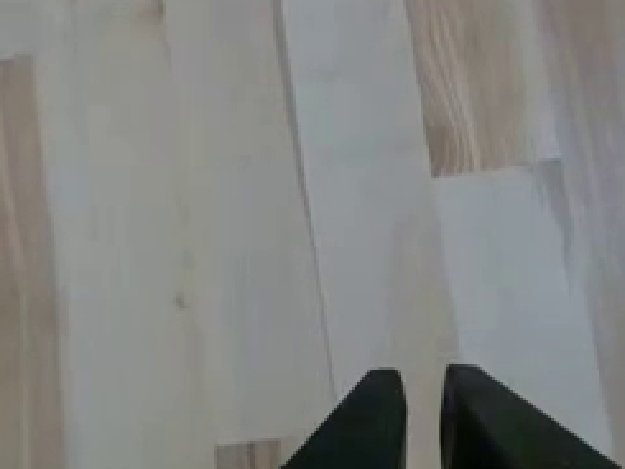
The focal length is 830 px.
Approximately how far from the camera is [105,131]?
11.85 inches

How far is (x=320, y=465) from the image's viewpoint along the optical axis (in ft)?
0.245

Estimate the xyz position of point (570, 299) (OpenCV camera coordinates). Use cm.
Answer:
(8.4, 2.1, 26.7)

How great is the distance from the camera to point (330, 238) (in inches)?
11.12

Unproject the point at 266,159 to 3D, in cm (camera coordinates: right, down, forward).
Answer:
(-1.6, -2.6, 29.0)

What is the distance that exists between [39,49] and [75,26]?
0.052ft

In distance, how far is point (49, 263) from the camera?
29.6 cm

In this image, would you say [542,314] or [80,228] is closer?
[542,314]

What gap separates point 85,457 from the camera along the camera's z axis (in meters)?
0.283

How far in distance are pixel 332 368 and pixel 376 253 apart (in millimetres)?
41

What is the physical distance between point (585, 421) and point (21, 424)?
19.1 cm

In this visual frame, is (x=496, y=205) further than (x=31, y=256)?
No

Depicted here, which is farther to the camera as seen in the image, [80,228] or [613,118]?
[80,228]

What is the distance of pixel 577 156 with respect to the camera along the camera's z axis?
0.900 feet

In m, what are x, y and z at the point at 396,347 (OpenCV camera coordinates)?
(0.028, 0.038, 0.273)

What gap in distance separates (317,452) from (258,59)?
0.235 metres

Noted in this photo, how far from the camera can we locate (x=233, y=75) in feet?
0.975

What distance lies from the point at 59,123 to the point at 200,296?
83mm

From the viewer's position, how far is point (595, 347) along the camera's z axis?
0.864 feet

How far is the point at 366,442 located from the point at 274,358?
0.201 m

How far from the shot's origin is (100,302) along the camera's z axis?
0.955 feet
